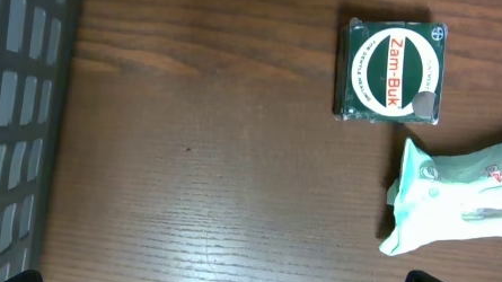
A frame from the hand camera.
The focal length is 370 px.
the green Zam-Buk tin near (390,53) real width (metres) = 0.065
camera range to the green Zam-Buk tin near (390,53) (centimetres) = 23.2
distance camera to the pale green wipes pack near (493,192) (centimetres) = 22.5
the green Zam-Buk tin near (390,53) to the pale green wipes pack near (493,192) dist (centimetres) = 10.7
